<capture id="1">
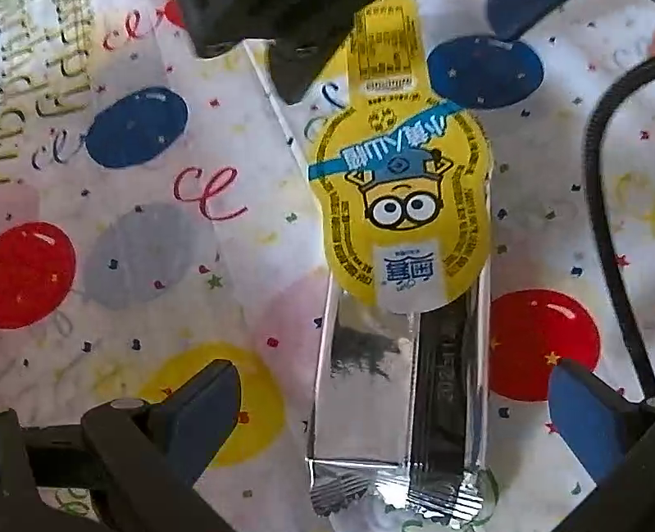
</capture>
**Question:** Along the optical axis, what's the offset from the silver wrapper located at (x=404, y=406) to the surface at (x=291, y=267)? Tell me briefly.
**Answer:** Around 4.1 centimetres, I think.

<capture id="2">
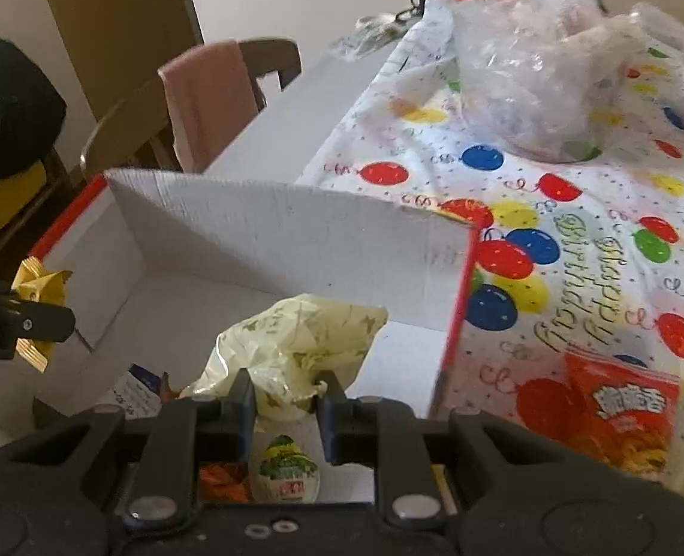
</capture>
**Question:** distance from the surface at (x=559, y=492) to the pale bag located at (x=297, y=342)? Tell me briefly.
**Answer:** That's roughly 9.3 centimetres.

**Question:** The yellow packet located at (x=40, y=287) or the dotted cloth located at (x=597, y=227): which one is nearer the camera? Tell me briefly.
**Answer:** The yellow packet is closest.

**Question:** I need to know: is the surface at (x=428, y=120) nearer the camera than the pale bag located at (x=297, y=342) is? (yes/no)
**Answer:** No.

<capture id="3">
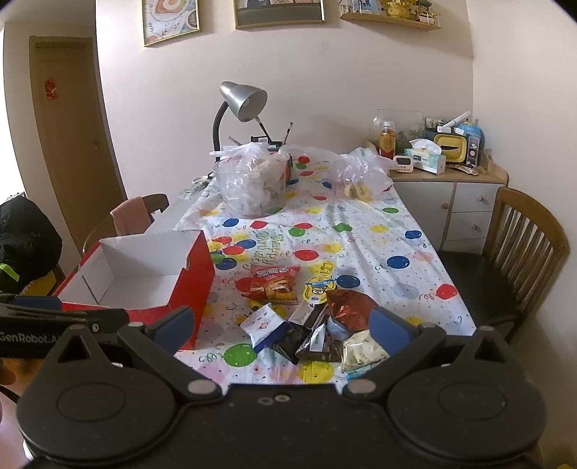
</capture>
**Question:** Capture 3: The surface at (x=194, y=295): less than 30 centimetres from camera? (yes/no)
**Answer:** No.

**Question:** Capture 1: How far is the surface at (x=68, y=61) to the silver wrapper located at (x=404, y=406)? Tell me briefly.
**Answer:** Estimated: 21.7 centimetres.

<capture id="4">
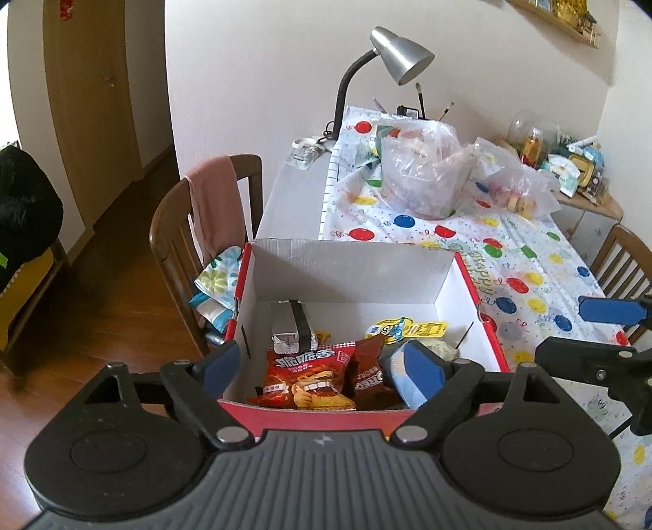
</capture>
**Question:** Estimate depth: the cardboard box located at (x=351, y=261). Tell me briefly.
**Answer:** Looks like 40.1 centimetres.

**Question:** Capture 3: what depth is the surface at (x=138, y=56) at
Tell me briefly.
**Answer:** The camera is 94.6 centimetres from the surface at (x=138, y=56).

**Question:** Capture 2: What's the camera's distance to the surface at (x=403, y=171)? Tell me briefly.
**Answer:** Its depth is about 45.1 centimetres.

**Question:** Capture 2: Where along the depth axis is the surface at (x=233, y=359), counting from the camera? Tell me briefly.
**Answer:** Maybe 13.8 centimetres.

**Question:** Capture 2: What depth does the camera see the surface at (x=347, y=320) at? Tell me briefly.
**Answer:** Looks like 14.8 centimetres.

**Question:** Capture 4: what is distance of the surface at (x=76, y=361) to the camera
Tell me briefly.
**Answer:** Approximately 103.7 centimetres.

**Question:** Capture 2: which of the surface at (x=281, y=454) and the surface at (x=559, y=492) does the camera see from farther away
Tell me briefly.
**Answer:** It would be the surface at (x=281, y=454).

